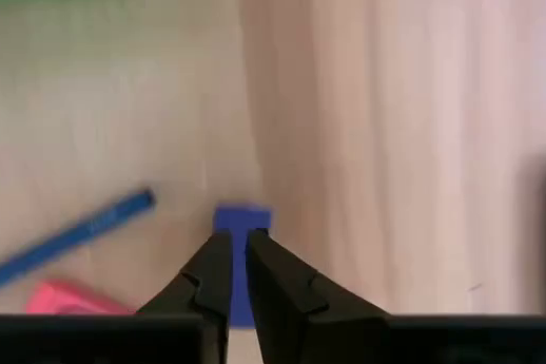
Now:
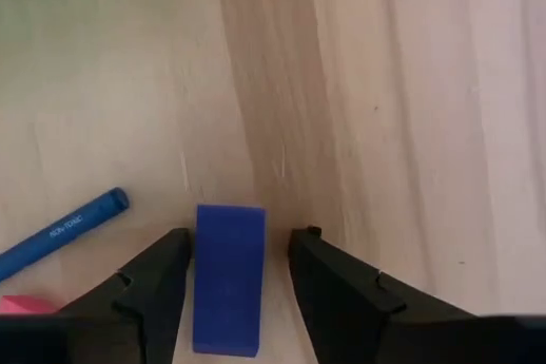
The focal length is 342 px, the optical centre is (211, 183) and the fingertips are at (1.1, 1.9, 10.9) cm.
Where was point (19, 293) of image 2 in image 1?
[51, 277]
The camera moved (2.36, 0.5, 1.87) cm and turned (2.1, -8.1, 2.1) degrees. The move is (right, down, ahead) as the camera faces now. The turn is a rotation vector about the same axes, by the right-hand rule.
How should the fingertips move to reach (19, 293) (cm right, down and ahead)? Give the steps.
Same point in image 1: (51, 277)
Lens distortion: small
Without the rotation = (51, 277) rotated by (-2.1, 8.1, -2.1) degrees = (109, 290)
Shift in x = 109 - 19 = 90 px
Pixels from centre = 109 - 211 = -102 px
Depth = (focal length * move right - pixels from centre * move ahead) / shift = (342 * 2.36 - (-102) * 1.87) / 90 = (807.12 - (-190.74)) / 90 = 997.86 / 90 = 11.1 cm
Right of the camera = (x - centre x) * depth / focal length = (19 - 211) * 11.1 / 342 = -6.2 cm
Down from the camera = (y - centre y) * depth / focal length = (293 - 183) * 11.1 / 342 = 3.6 cm
Offset = (right, down, depth) - fingertips = (-6.2, 3.6, 11.1) - (1.1, 1.9, 10.9) = (-7.3, 1.7, 0.2) cm
Between the fingers? no
